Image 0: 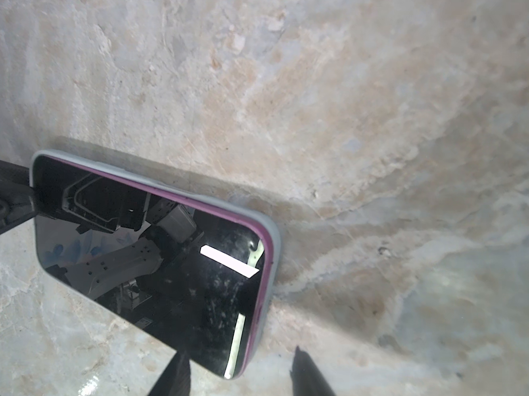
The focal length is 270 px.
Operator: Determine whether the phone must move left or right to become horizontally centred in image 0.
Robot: right
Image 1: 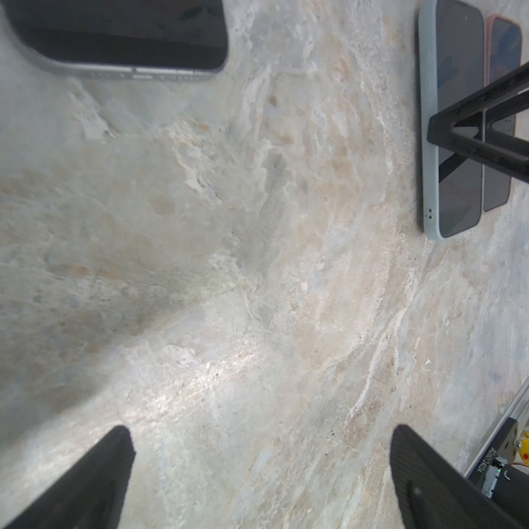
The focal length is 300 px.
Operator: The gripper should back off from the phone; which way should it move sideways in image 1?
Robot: right
